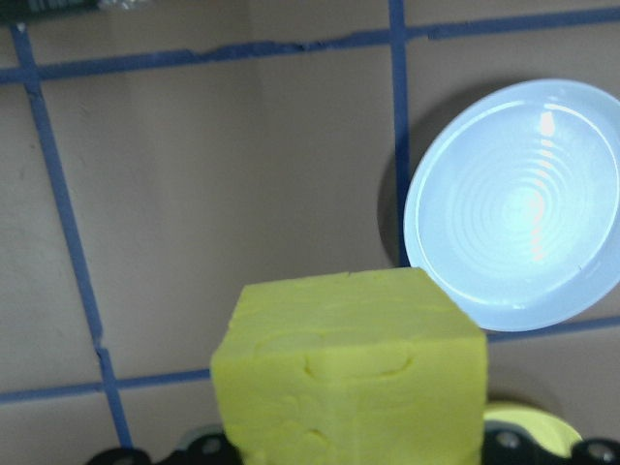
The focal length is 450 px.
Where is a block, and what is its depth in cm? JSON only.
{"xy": [345, 368], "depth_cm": 10.2}
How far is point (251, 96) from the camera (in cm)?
29.8
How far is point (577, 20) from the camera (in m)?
0.297
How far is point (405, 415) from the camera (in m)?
0.104
